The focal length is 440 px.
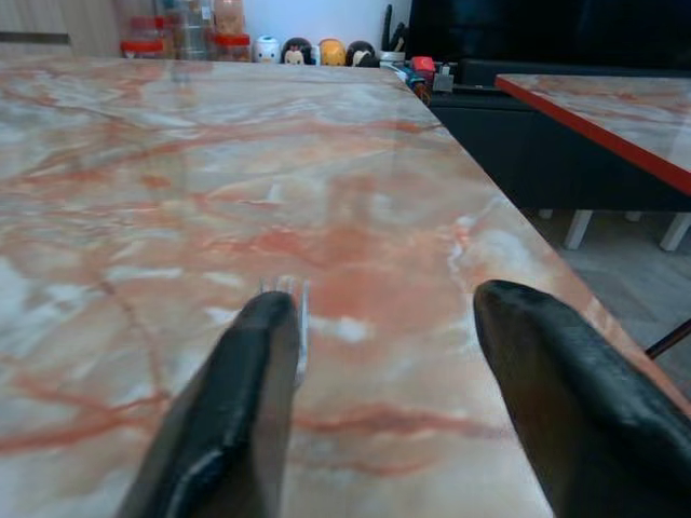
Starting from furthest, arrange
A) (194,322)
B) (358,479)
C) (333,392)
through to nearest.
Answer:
(194,322) → (333,392) → (358,479)

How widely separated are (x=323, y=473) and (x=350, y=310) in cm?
8.3

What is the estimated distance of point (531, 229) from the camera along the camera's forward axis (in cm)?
29.1

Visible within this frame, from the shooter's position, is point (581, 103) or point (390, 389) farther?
point (581, 103)

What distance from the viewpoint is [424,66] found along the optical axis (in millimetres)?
1352

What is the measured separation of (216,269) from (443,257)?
128 mm

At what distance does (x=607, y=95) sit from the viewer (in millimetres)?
676

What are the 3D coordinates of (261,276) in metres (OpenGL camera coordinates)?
(-0.043, -0.011, -0.230)

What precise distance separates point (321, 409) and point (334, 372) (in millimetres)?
18

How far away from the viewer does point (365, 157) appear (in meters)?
0.396

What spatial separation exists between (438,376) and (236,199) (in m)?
0.195

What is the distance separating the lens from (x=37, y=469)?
13.9 cm

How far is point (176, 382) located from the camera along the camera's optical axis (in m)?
0.169

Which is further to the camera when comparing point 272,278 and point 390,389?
point 272,278

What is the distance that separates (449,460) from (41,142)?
0.426m

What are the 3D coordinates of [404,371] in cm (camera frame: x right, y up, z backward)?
(2.4, -4.7, -17.9)

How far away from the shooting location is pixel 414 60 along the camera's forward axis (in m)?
1.369

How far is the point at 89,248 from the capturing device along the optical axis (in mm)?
247

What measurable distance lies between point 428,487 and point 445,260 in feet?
0.448

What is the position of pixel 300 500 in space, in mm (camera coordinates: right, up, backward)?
(-13, -75, -134)

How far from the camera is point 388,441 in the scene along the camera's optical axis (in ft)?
0.498

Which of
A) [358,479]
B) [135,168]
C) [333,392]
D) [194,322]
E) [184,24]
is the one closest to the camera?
[358,479]

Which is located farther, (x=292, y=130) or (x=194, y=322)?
(x=292, y=130)
